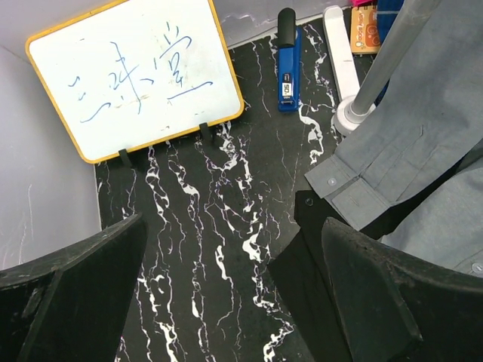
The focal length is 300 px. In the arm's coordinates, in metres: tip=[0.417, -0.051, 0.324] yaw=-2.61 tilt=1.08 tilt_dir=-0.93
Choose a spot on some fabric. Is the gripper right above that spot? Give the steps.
Fabric: at (425, 124)
Where the gripper would land: (279, 234)
Offset right in the image ~ 0.180 m
Offset up in the image ~ 0.122 m
Image right, in the arm's axes = (cos(yaw), sin(yaw)) = (cos(-2.61), sin(-2.61)) = (-0.862, -0.507)
Image up, in the arm's axes = (-sin(yaw), cos(yaw)) = (0.507, -0.862)
Move = offset right * image right + offset up * image up = 0.180 * (-0.862, -0.507) + 0.122 * (0.507, -0.862) = (-0.093, -0.196) m
New position = tip + move = (0.417, -0.051) + (-0.093, -0.196) = (0.324, -0.247) m
Distance to move = sqrt((-0.093)**2 + (-0.196)**2) = 0.217 m
Lined up (within 0.02 m)? 0.217 >= 0.02, so no
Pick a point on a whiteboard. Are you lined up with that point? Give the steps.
Whiteboard: at (136, 72)
Where the gripper would land: (279, 234)
Offset right in the image ~ -0.205 m
Offset up in the image ~ 0.246 m
Image right, in the arm's axes = (cos(yaw), sin(yaw)) = (cos(-2.61), sin(-2.61)) = (-0.862, -0.507)
Image up, in the arm's axes = (-sin(yaw), cos(yaw)) = (0.507, -0.862)
Move = offset right * image right + offset up * image up = -0.205 * (-0.862, -0.507) + 0.246 * (0.507, -0.862) = (0.301, -0.108) m
New position = tip + move = (0.417, -0.051) + (0.301, -0.108) = (0.718, -0.159) m
Distance to move = sqrt(0.301**2 + (-0.108)**2) = 0.320 m
Lined up (within 0.02 m)? 0.320 >= 0.02, so no
